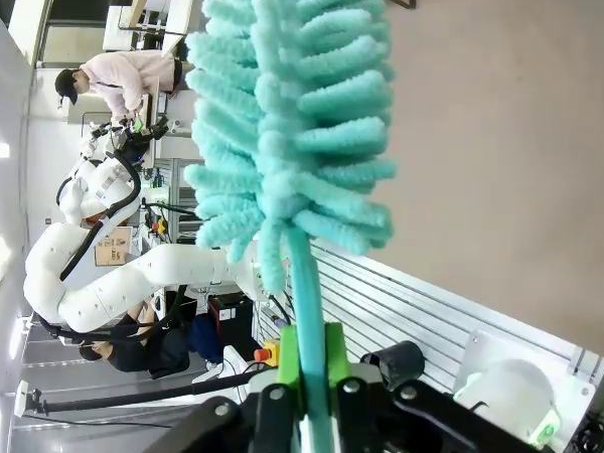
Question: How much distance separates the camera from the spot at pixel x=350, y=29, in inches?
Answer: It's about 4.1 in away.

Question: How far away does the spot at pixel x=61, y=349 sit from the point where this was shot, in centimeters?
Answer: Depth: 387.5 cm.

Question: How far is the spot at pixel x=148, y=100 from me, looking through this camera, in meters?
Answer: 2.259 m.

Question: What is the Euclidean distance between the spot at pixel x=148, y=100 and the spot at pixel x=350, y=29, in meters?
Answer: Around 2.544 m, point to point.

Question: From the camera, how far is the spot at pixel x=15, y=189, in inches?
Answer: That's 159.9 in.

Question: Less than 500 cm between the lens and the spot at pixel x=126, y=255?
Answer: yes

